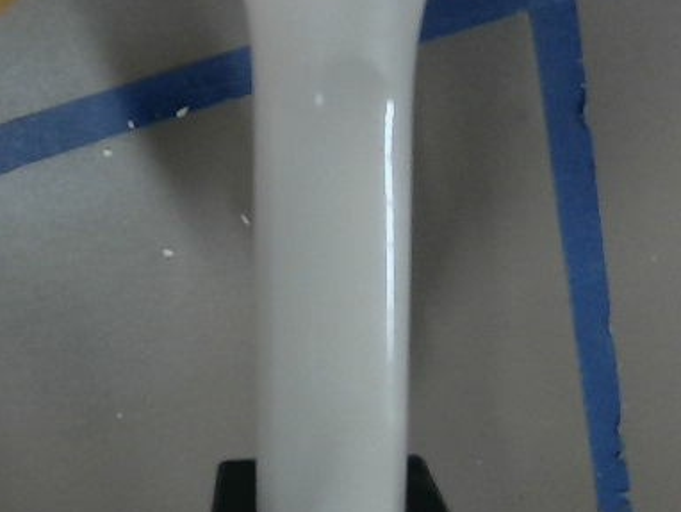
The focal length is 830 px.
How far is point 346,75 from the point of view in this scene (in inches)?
4.60

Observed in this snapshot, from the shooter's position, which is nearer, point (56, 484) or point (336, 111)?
point (336, 111)

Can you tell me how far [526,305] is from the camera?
209 millimetres

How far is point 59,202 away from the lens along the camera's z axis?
0.569 feet

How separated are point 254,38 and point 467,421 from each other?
0.14 meters

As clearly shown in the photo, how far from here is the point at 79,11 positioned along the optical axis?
0.512ft

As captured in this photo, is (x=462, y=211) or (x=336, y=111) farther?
(x=462, y=211)

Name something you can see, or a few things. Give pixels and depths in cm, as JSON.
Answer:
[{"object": "brush handle", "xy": [327, 225], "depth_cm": 12.1}]

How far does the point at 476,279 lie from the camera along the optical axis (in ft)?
0.66

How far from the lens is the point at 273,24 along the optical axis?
4.58 inches

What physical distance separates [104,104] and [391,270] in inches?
3.04

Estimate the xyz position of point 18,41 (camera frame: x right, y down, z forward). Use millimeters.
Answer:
(-63, -42, 156)

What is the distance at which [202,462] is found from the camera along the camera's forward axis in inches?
8.40

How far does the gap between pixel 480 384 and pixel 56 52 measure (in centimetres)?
13.1

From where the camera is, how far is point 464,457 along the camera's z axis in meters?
0.23

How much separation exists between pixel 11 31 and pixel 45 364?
79mm

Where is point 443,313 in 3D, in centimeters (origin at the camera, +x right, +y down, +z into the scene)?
(2.5, 1.4, 20.5)

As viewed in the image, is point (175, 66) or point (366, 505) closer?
point (366, 505)
